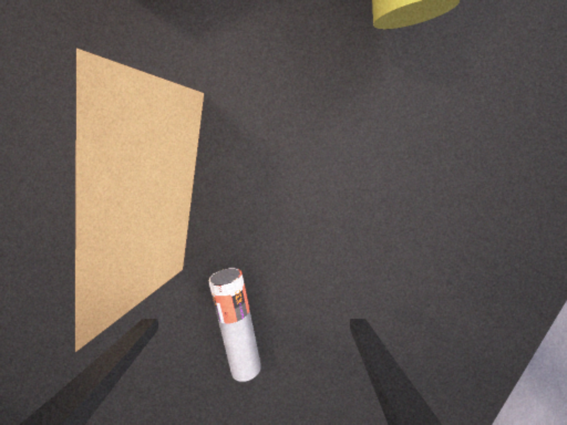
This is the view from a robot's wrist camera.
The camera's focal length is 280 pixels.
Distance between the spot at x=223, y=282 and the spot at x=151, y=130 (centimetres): 8.2 centimetres
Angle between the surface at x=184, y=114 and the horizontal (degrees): 76°
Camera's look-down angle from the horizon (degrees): 73°
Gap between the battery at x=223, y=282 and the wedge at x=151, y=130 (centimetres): 1.9 centimetres
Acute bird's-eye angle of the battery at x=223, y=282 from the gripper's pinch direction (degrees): 82°
